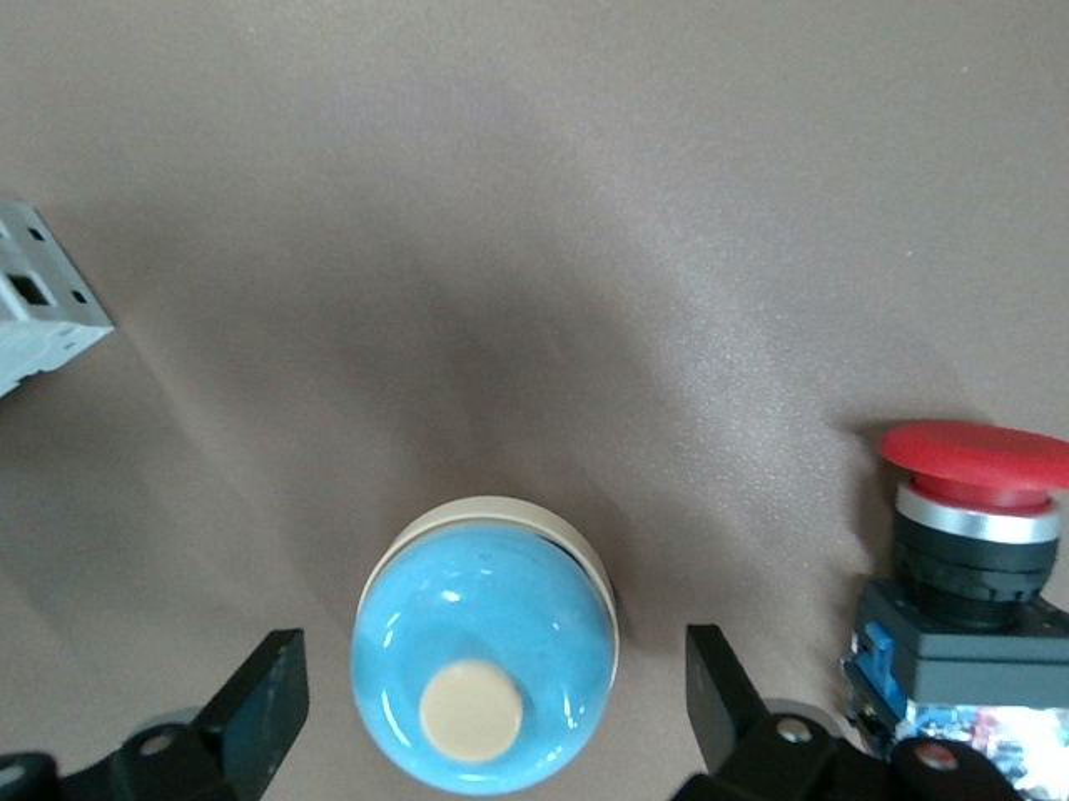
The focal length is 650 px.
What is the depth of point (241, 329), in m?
0.157
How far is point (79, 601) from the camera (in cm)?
16.7
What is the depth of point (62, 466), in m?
0.163
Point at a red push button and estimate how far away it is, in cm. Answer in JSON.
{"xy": [969, 533], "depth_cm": 12.5}
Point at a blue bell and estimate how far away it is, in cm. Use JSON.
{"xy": [485, 651], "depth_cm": 12.5}
